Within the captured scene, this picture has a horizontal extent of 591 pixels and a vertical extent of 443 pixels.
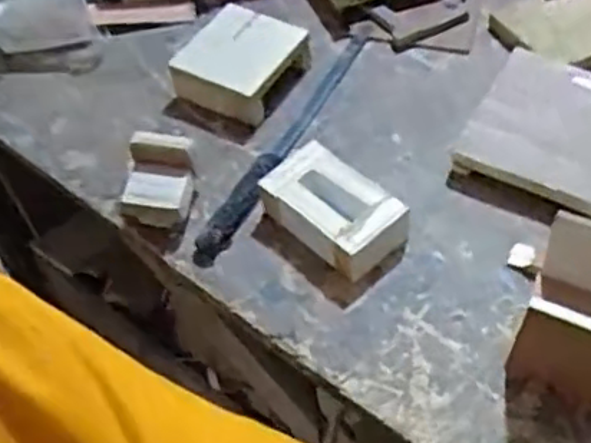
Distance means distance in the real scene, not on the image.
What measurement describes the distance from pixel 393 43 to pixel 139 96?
0.252 meters

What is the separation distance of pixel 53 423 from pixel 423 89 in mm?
613

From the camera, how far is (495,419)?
53.5 cm

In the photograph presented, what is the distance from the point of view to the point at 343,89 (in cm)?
76.8

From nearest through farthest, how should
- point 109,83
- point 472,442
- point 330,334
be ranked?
point 472,442 → point 330,334 → point 109,83

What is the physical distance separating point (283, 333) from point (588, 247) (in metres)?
0.235

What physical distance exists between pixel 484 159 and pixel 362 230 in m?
0.138

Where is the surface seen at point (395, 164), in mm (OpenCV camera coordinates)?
(87, -50, 694)

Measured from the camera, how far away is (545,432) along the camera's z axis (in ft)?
1.727

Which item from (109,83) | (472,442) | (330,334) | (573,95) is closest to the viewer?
(472,442)

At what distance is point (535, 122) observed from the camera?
667mm

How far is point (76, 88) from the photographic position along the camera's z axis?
0.807 metres

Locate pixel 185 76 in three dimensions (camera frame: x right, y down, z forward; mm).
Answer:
(-98, -131, 747)

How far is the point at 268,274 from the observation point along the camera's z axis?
636mm

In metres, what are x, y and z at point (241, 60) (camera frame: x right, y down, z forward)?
(-0.048, -0.148, 0.756)

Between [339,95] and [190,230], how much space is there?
205 millimetres

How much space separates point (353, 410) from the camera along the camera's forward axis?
0.568 metres

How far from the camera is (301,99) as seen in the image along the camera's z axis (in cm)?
77.0

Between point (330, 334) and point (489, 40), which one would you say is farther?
point (489, 40)

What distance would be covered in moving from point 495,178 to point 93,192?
0.342m

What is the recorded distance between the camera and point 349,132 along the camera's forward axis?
0.730m

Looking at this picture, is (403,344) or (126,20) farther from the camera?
(126,20)
